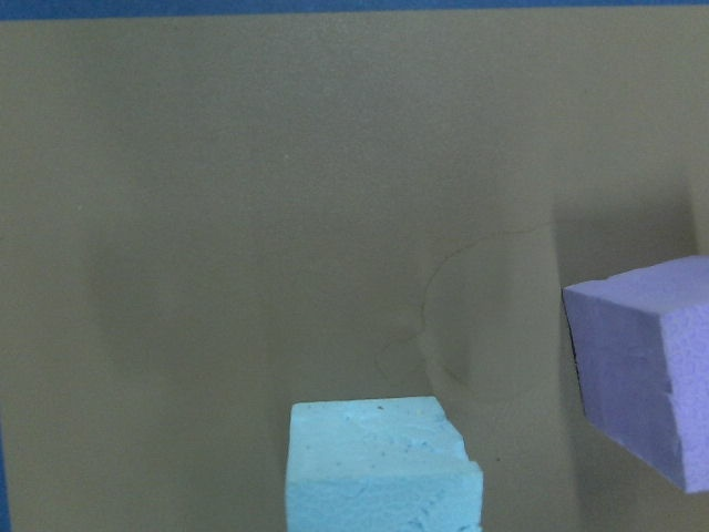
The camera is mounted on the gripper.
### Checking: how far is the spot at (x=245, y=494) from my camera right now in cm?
21.1

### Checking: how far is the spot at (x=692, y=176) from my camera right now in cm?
21.2

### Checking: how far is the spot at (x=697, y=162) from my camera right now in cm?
21.1

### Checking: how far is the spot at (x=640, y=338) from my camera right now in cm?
16.6

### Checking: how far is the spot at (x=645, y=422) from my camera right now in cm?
17.3

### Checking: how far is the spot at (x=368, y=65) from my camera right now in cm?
19.8

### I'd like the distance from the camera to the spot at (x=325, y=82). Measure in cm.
19.8

